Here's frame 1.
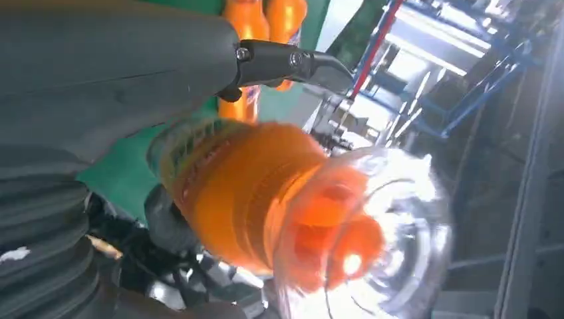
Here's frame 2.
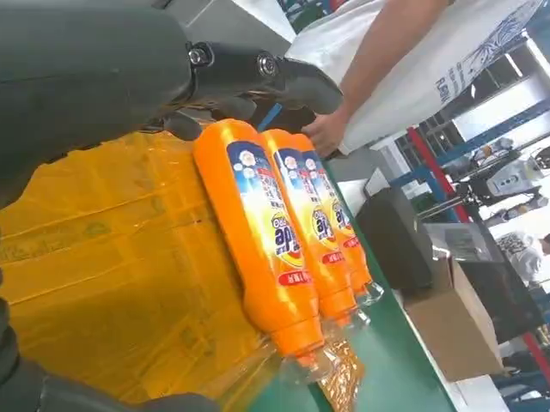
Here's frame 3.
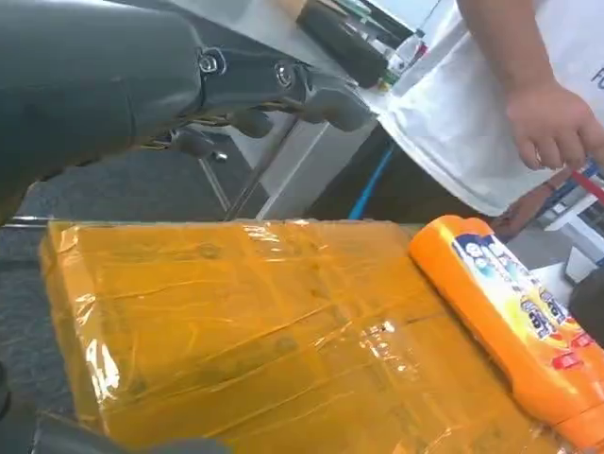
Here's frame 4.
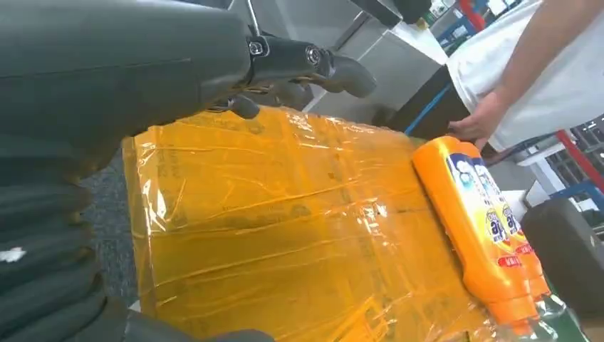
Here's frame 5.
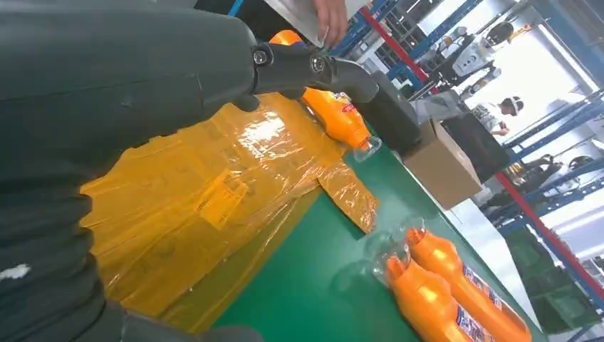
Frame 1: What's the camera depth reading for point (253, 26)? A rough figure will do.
Approximately 42 cm

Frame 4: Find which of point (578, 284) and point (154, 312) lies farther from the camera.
Point (578, 284)

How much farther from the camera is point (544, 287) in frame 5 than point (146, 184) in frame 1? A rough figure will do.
178 cm

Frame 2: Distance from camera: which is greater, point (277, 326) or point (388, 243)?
Point (388, 243)

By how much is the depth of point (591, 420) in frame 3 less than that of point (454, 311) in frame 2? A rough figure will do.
45 cm

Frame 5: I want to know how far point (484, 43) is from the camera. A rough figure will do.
Approximately 272 cm

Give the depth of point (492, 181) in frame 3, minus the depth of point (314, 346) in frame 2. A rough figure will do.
33 cm

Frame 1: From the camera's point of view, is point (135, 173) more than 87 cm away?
No

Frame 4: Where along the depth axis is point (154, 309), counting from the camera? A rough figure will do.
Approximately 19 cm

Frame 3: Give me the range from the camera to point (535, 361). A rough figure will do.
Approximately 42 cm

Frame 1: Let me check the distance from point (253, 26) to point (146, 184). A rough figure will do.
Approximately 31 cm

